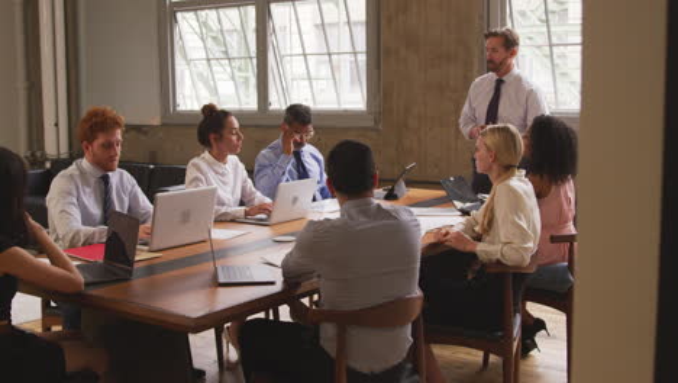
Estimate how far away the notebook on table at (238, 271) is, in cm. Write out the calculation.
Edge pixels: (208, 239), (275, 283)
Actual size ≈ 28.3 cm
Size in the image = √((275 − 208)² + (283 − 239)²) = 80 px
Focal length ≈ 770 px
Depth = focal length × actual size ÷ size in the image = 770 × 28.3 ÷ 80 = 272.4 cm
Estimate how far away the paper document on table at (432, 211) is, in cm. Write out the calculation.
Edge pixels: (412, 211), (459, 211)
Actual size ≈ 26.0 cm
Size in the image = 459 − 412 = 47 px
Depth = focal length × actual size ÷ size in the image = 770 × 26.0 ÷ 47 = 426.0 cm
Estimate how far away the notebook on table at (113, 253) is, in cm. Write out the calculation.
Edge pixels: (131, 215), (85, 285)
Actual size ≈ 30.1 cm
Size in the image = √((131 − 85)² + (285 − 215)²) = 84 px
Depth = focal length × actual size ÷ size in the image = 770 × 30.1 ÷ 84 = 275.9 cm
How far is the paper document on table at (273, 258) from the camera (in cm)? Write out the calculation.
Edge pixels: (261, 258), (288, 253)
Actual size ≈ 10.8 cm
Size in the image = √((288 − 261)² + (258 − 253)²) = 27 px
Depth = focal length × actual size ÷ size in the image = 770 × 10.8 ÷ 27 = 308.0 cm
